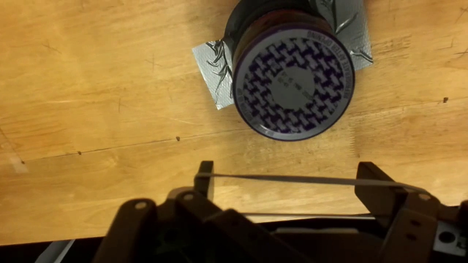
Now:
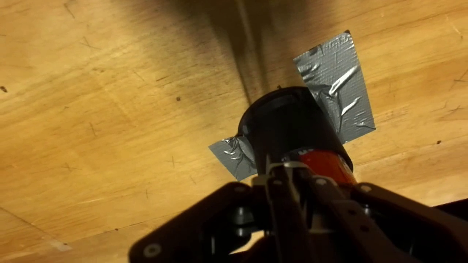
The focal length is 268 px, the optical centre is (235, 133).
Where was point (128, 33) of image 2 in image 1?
out of view
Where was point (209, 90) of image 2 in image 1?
out of view
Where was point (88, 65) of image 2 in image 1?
out of view
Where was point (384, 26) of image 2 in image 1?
out of view
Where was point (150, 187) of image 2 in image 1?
[124, 95]
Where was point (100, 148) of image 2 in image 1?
[84, 27]
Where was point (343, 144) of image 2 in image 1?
hidden
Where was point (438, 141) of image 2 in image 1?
[445, 99]
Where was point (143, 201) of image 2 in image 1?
[115, 115]
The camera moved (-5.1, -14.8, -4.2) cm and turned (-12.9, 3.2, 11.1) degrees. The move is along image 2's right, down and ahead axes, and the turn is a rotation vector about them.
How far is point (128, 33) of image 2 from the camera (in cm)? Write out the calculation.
Match in image 1: out of view, so can't triangulate
Depth ≈ 20.4 cm
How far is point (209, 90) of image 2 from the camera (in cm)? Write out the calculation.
Match in image 1: out of view, so can't triangulate
Depth ≈ 24.3 cm
